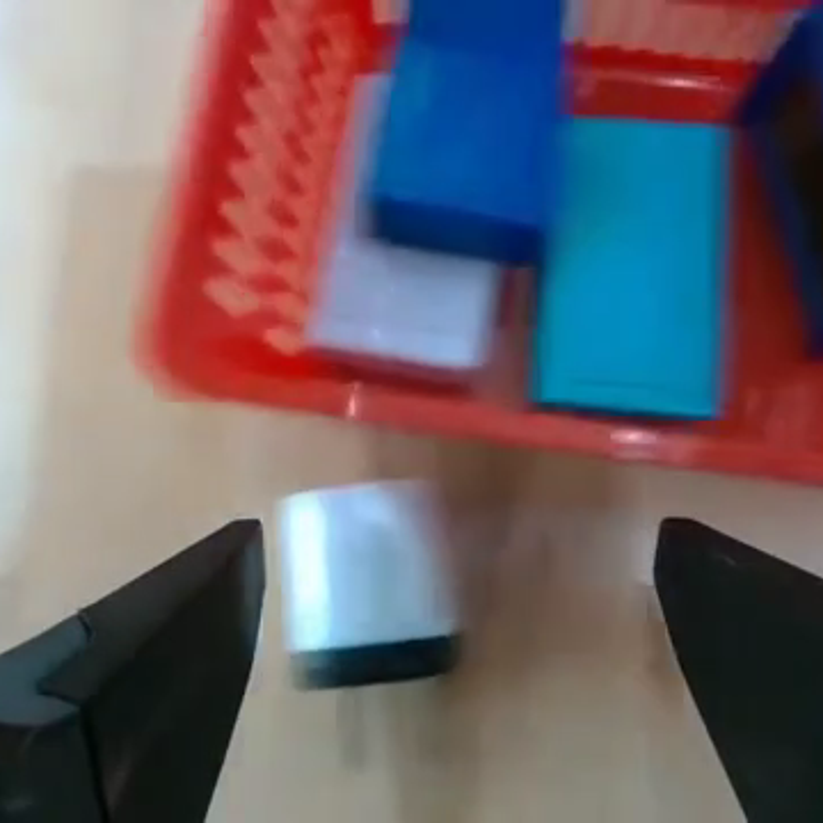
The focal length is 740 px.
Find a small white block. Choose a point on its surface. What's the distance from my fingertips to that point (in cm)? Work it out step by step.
Where the fingertips would meet: pixel (466, 547), depth: about 11.0 cm
Small white block: pixel (360, 586), depth: about 12.2 cm
Ahead = object depth - fingertip depth = 12.2 - 11.0 = 1.2 cm
Right of the fingertips: about -1.6 cm
Down from the fingertips: about 0.9 cm
Distance = sqrt(ahead^2 + right^2 + down^2) = sqrt(1.2^2 + (-1.6)^2 + 0.9^2) = 2.2 cm
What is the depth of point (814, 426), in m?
0.151
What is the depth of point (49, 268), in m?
0.168
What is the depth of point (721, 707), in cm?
9.0
